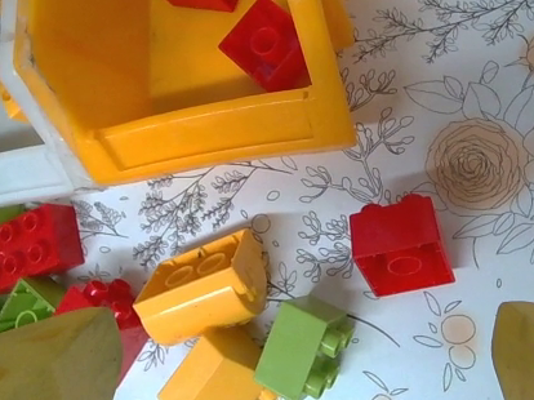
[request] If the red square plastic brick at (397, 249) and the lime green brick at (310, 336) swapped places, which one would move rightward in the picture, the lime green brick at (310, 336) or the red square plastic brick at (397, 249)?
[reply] The lime green brick
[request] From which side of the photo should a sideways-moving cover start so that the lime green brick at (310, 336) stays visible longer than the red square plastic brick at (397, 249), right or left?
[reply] Right
